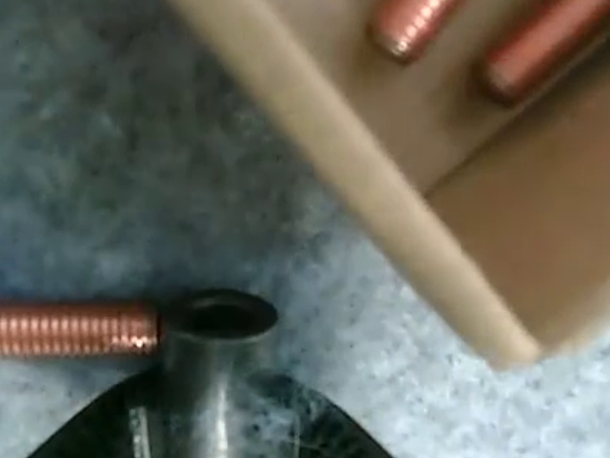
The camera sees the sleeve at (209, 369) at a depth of 9.6 cm.
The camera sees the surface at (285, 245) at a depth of 11.5 cm.
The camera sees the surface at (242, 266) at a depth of 11.5 cm.
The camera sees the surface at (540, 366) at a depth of 12.6 cm.
